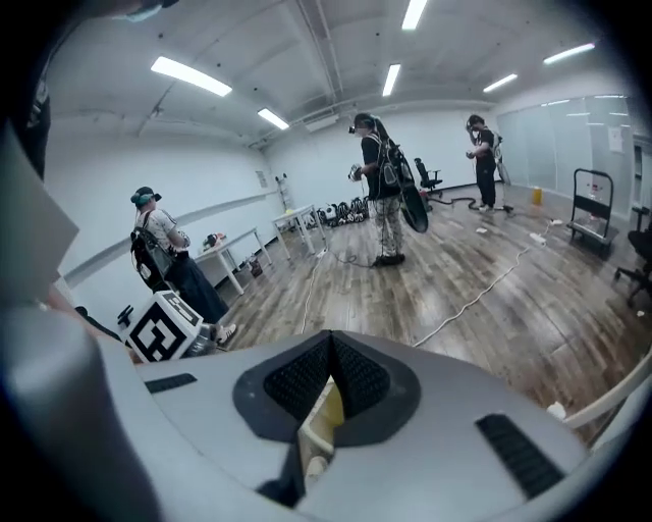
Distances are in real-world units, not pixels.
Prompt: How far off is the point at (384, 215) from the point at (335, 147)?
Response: Estimated: 4.25 meters.

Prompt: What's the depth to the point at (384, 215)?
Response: It's 1.45 meters away.

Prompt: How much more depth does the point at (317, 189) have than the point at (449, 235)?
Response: 3.27 meters, approximately.

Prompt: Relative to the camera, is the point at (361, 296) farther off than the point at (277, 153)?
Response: No

